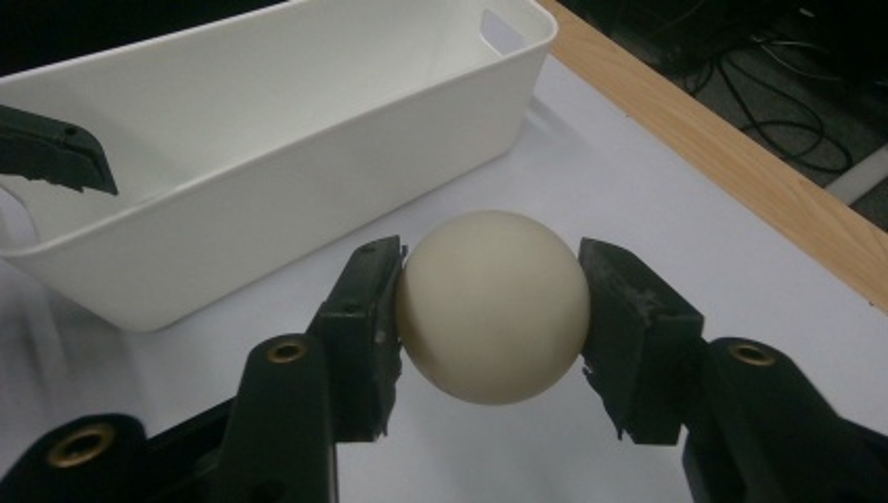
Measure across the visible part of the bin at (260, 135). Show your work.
Physical size ≈ 26.3 cm
Edges: (27, 216), (534, 83)
Size in pixels = √((534 − 27)² + (216 − 83)²) = 524 px
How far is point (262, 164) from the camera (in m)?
0.188
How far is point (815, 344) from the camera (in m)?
0.262
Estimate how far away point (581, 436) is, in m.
0.224
